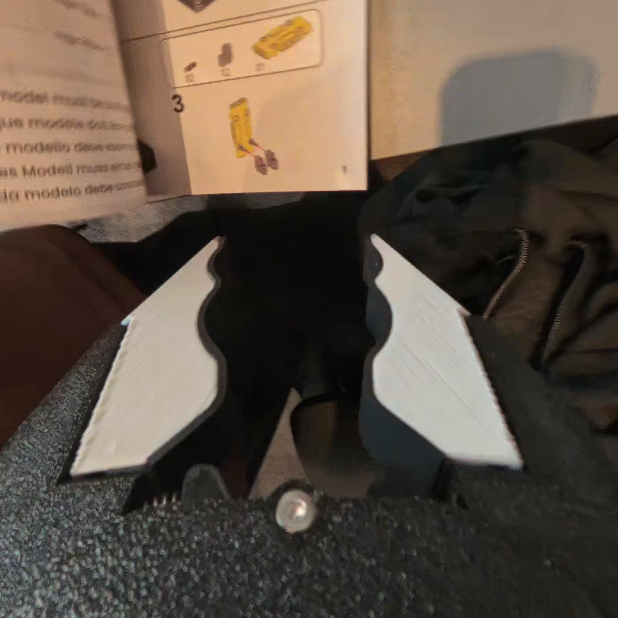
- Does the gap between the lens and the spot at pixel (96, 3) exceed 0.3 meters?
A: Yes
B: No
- B
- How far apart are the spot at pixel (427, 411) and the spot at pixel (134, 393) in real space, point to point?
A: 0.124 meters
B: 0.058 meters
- B
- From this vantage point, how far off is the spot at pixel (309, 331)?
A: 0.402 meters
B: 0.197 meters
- A
